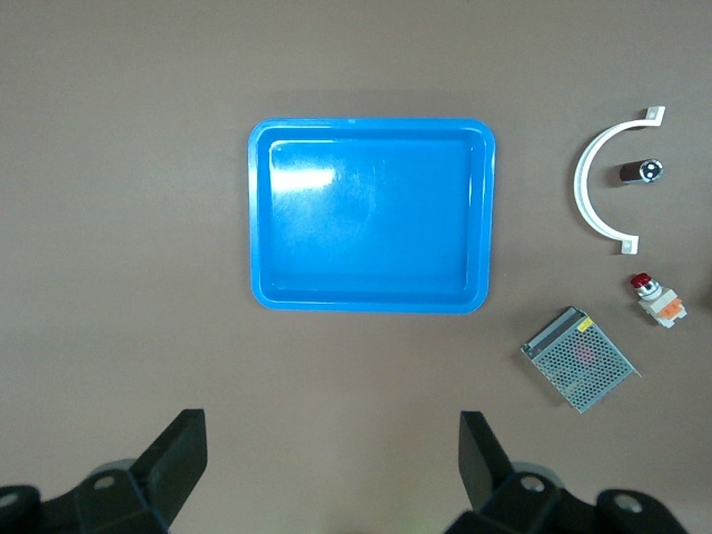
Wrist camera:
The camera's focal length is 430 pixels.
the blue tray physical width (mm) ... 334
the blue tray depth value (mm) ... 601
